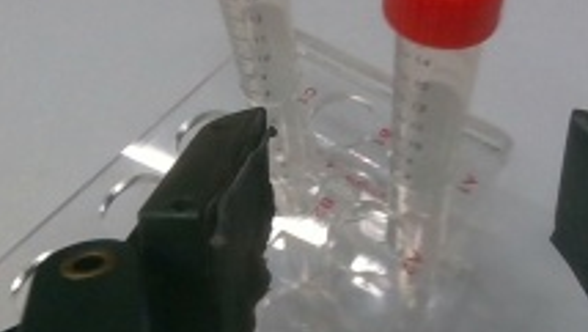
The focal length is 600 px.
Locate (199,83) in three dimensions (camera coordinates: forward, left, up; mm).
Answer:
(261, 40, 36)

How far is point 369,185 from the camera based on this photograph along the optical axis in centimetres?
21.9

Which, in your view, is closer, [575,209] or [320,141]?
[575,209]

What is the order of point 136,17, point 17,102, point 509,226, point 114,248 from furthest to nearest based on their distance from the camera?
1. point 136,17
2. point 17,102
3. point 509,226
4. point 114,248

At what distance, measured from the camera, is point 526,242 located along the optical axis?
0.202 m

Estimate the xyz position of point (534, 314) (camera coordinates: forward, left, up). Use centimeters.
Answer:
(18.9, -7.7, -4.8)

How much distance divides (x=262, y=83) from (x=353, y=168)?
8.1 centimetres

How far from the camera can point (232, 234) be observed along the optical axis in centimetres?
7.9

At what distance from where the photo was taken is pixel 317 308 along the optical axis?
195mm

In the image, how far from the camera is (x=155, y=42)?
279mm

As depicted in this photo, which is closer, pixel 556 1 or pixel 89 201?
pixel 89 201

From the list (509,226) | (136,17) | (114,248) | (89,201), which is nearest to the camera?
(114,248)

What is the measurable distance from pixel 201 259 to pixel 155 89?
0.199 meters

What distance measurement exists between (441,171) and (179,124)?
143 millimetres

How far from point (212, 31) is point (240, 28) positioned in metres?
0.144

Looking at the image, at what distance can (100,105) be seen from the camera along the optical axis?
260 millimetres

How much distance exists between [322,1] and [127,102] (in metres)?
0.101

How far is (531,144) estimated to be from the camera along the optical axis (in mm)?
223

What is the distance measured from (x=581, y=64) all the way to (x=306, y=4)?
0.421 feet

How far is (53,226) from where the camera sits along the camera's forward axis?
22.9cm

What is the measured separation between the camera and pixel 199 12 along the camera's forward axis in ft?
0.942

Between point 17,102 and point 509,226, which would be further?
point 17,102

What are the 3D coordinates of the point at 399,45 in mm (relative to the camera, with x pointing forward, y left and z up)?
(108, -20, 22)
